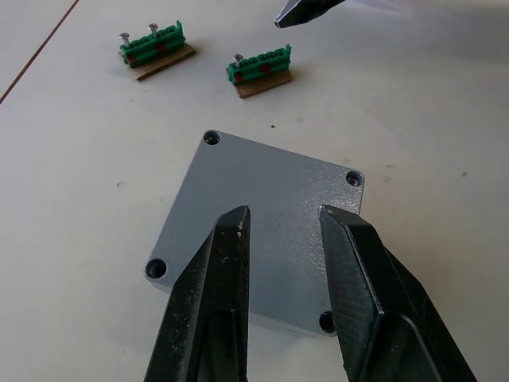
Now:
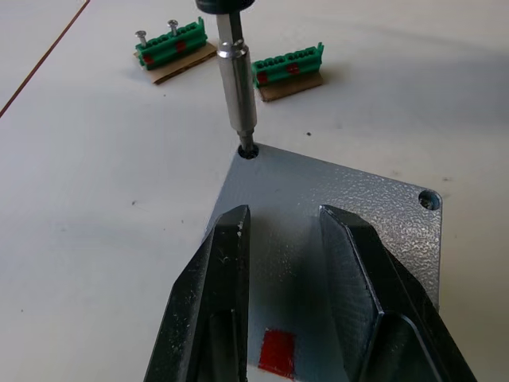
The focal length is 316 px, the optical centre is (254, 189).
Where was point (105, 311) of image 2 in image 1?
[94, 276]
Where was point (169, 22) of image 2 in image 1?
[150, 26]
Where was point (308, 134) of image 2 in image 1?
[273, 126]
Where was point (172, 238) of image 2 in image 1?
[152, 215]
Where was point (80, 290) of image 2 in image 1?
[72, 259]
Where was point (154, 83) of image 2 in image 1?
[137, 79]
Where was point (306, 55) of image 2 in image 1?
[276, 56]
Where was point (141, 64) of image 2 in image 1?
[125, 62]
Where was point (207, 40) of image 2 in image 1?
[185, 42]
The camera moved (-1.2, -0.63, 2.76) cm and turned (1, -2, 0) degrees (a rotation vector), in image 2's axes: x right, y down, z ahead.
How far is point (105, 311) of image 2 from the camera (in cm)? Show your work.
Match in image 1: (94, 276)
Lens distortion: small
Corrected for the turn = (94, 276) rotated by (-1, 2, 0) degrees = (107, 280)
Disparity in y = 280 − 311 = -31 px
Pixels from centre = 280 − 189 = 91 px
Depth = (focal length × move down − pixels from centre × move ahead) / disparity = (316 × (-0.63) − 91 × 2.76) / (-31) = (-199.08 − 251.16) / (-31) = -450.24 / (-31) = 14.5 cm
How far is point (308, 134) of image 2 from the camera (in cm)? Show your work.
Match in image 1: (273, 126)
Lens distortion: small
Corrected for the turn = (273, 126) rotated by (-1, 2, 0) degrees = (284, 132)
Disparity in x = 284 − 308 = -24 px
Pixels from centre = 284 − 254 = 30 px
Depth = (focal length × move right − pixels from centre × move ahead) / disparity = (316 × (-1.2) − 30 × 2.76) / (-24) = (-379.2 − 82.8) / (-24) = -462 / (-24) = 19.2 cm
